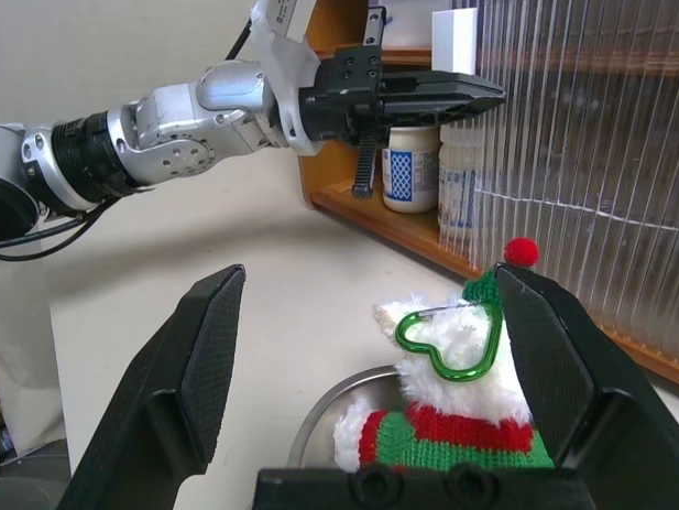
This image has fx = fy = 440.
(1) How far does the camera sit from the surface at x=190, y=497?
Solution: Approximately 8.7 in.
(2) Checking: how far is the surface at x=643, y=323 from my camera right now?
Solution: Approximately 9.8 in.
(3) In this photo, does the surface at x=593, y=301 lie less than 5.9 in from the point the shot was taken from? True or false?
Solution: False.
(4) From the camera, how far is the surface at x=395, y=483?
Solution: Approximately 2.4 in.
